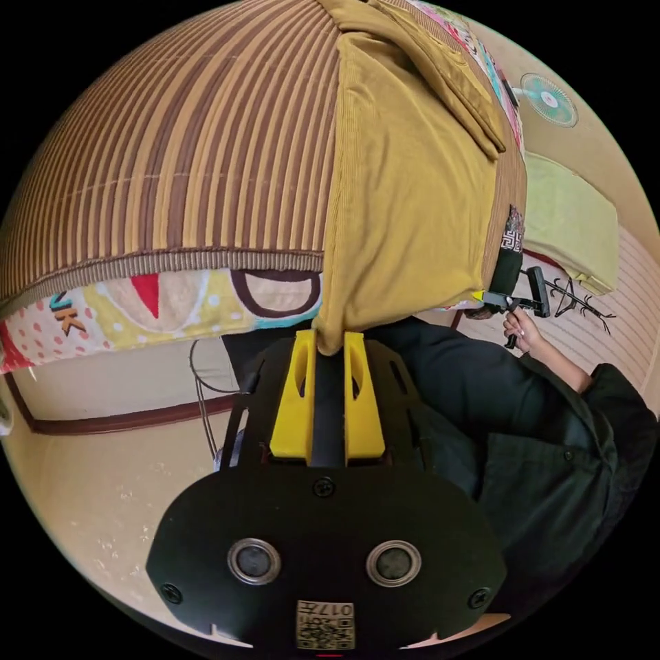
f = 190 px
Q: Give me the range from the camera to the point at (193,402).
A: 98.5 centimeters
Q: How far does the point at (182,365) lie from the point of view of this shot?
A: 88.3 centimeters
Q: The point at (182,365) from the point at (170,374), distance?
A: 10.1 centimeters
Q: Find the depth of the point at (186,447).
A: 72.2 centimeters
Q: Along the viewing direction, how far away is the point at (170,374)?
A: 85.2 centimeters
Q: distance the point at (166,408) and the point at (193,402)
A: 18.6 centimeters
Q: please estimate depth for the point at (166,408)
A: 86.5 centimeters
